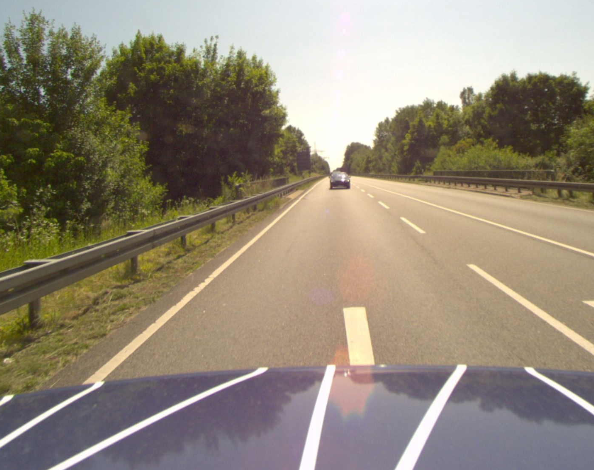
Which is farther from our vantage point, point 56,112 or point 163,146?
point 163,146

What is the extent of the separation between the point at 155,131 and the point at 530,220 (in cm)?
3177

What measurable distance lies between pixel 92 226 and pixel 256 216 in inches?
225

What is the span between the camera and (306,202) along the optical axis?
19714mm

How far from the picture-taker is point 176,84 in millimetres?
28258

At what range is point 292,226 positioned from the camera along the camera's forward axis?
11.8 metres

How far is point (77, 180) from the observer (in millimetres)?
10110

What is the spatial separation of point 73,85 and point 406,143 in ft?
176

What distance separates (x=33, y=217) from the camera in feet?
28.7

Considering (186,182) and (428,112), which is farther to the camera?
(428,112)

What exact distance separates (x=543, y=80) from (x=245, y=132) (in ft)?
116

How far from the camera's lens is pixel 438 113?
52042 mm

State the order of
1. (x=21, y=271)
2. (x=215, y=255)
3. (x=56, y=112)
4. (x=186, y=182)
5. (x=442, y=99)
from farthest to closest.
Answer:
(x=442, y=99) → (x=186, y=182) → (x=56, y=112) → (x=215, y=255) → (x=21, y=271)

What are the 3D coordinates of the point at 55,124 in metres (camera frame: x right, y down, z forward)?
(-5.99, -2.80, 9.95)

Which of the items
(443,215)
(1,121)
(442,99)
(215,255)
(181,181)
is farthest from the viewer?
(442,99)

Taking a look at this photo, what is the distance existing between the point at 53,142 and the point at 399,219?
9.44 m

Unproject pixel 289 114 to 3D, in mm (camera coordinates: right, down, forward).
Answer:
(-600, -11082, 34402)

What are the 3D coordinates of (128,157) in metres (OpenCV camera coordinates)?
(-5.20, -2.49, 12.38)

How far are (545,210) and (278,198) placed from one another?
11.4m

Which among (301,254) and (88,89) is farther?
(88,89)

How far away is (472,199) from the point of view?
17193mm

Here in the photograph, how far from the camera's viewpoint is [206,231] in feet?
32.8

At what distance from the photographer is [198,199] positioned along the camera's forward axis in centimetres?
3089
